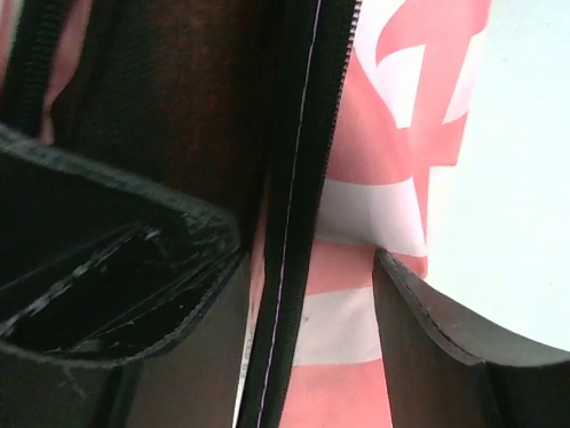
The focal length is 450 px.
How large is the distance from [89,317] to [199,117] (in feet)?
0.184

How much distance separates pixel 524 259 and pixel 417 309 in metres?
0.195

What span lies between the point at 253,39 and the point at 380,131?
45mm

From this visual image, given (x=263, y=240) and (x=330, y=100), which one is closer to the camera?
(x=330, y=100)

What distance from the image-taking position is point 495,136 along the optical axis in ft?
0.820

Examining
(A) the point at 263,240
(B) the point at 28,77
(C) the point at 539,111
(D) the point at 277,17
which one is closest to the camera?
(B) the point at 28,77

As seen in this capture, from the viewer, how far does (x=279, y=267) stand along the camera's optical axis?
0.456 ft

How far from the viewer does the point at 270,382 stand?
152 mm

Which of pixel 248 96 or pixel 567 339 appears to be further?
pixel 567 339

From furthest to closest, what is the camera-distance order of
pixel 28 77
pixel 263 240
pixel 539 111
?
pixel 539 111 > pixel 263 240 > pixel 28 77

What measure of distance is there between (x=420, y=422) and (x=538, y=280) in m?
0.208

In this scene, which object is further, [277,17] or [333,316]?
[333,316]

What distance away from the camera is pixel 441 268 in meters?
0.256

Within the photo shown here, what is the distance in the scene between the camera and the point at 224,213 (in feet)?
0.425

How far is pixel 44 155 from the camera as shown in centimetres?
9.1

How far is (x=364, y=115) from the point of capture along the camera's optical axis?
0.125 metres

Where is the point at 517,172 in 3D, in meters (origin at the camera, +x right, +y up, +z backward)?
(0.136, 0.025, -0.249)

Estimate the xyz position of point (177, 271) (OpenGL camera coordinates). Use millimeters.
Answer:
(-30, -16, -125)

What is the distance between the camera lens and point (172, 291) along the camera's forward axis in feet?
0.411

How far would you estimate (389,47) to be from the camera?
0.131 m

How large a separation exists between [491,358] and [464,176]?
0.208m

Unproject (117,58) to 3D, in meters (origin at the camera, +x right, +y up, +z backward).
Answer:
(-0.037, 0.035, -0.100)

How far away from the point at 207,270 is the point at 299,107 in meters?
0.052
